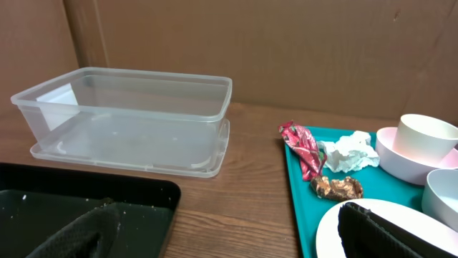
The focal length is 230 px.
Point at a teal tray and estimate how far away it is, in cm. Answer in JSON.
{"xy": [383, 187], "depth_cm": 35.5}
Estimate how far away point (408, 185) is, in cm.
36.2
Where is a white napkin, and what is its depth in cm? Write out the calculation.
Location: (351, 153)
Endpoints: (344, 136), (353, 170)
Span in pixels = √((353 - 344)² + (170 - 136)²) = 35 px
True span ≈ 5.7 cm
Distance from the camera = focal length · true span / span in pixels = 230 · 5.7 / 35 = 37.5 cm
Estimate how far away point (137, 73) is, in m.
0.46
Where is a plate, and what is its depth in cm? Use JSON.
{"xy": [409, 218], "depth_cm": 27.9}
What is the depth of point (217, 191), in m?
0.34
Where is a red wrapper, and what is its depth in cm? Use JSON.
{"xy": [296, 135], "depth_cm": 43.4}
